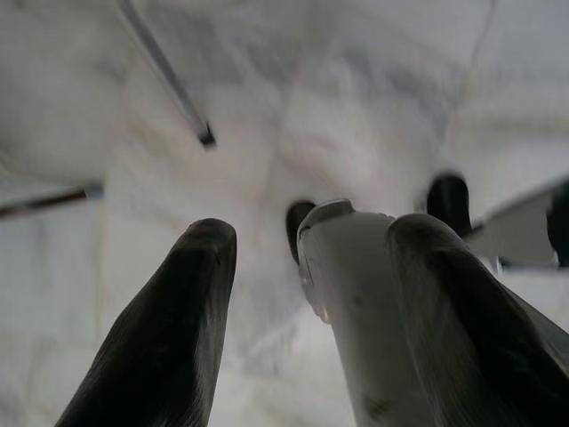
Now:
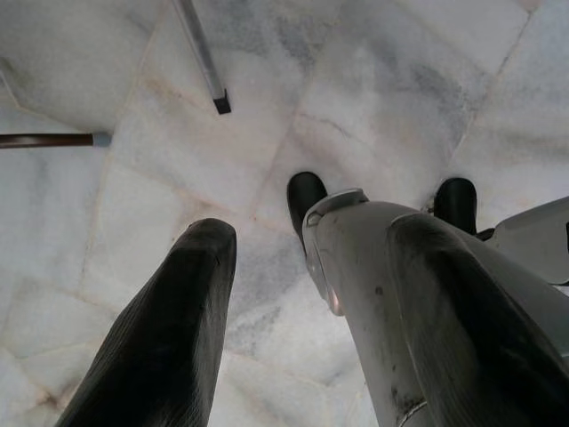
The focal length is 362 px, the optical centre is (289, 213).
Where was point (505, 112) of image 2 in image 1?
[484, 101]
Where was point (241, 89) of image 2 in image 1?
[222, 121]
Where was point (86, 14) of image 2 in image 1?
[58, 73]
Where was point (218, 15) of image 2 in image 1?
[188, 52]
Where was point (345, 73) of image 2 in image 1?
[322, 88]
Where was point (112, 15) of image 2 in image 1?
[84, 69]
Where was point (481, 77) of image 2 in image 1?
[455, 71]
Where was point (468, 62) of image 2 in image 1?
[441, 58]
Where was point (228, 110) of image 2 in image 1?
[214, 143]
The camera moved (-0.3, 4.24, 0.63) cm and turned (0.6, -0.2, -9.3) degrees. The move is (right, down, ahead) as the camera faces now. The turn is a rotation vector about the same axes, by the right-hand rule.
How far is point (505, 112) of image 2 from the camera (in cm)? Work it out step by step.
Same point in image 1: (484, 101)
Lens distortion: small
Without the rotation = (484, 101) rotated by (-0.6, 0.2, 9.3) degrees = (500, 138)
Disparity in y = 138 - 112 = 26 px
Pixels from centre = 138 - 213 = -75 px
Depth = (focal length * move down - pixels from centre * move ahead) / disparity = (362 * 4.24 - (-75) * 0.63) / 26 = (1534.88 - (-47.25)) / 26 = 1582.13 / 26 = 60.9 cm
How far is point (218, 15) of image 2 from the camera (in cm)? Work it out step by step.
Same point in image 1: (188, 52)
Lens distortion: small
Without the rotation = (188, 52) rotated by (-0.6, 0.2, 9.3) degrees = (217, 43)
Disparity in y = 43 - 15 = 28 px
Pixels from centre = 43 - 213 = -170 px
Depth = (focal length * move down - pixels from centre * move ahead) / disparity = (362 * 4.24 - (-170) * 0.63) / 28 = (1534.88 - (-107.1)) / 28 = 1641.98 / 28 = 58.6 cm
